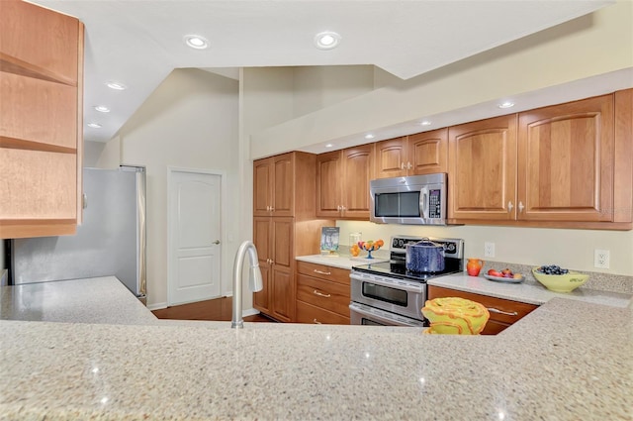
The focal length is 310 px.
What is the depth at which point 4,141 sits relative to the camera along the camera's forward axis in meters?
1.26

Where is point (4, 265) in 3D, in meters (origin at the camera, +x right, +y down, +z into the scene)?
(-2.28, 0.41, 2.30)

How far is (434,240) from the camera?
2.96 metres

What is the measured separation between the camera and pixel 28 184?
134 cm

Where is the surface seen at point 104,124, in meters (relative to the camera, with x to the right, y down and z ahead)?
(-2.19, -0.89, 3.25)

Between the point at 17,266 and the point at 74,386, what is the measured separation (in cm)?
235

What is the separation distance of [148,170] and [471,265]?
14.0 ft

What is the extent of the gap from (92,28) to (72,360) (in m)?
1.58

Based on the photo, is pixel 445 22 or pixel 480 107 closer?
pixel 445 22

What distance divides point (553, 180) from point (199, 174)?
177 inches

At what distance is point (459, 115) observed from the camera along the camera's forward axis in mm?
2326

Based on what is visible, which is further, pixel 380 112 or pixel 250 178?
pixel 250 178

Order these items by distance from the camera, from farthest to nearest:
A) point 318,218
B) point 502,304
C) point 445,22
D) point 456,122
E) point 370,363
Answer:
1. point 318,218
2. point 456,122
3. point 502,304
4. point 445,22
5. point 370,363

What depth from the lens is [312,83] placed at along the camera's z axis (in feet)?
14.5

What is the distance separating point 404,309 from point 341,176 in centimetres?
160

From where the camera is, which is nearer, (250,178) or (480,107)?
(480,107)

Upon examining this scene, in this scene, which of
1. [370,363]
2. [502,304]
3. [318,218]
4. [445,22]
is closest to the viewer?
[370,363]

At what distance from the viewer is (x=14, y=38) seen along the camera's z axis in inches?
49.8

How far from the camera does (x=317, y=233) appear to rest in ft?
12.9

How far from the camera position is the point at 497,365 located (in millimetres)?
686

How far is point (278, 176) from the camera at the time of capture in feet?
12.8

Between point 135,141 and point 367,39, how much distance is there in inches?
154

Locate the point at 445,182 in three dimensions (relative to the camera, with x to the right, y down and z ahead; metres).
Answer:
(1.06, -0.23, 2.58)
